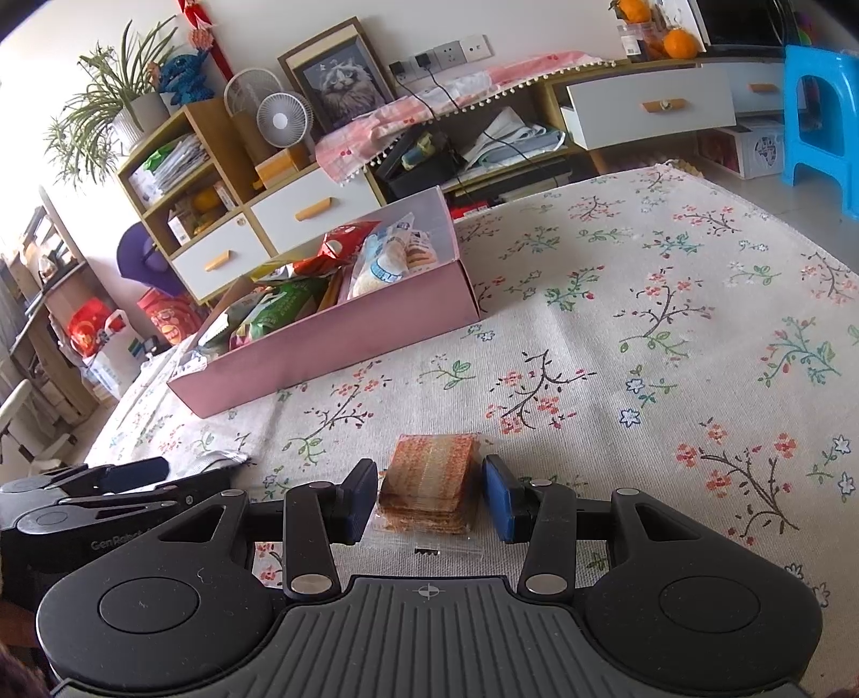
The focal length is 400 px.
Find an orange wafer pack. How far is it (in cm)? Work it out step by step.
Position in the image: (430, 484)
Edges: (425, 530), (435, 434)
Size in the image = √((435 - 425)² + (530 - 434)²) = 97 px
Real size ≈ 3.5 cm
Distance = focal length × real size / size in the image = 400 × 3.5 / 97 = 14.4 cm
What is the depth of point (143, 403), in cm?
41.1
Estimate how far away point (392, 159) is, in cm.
94.7
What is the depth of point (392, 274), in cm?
25.4
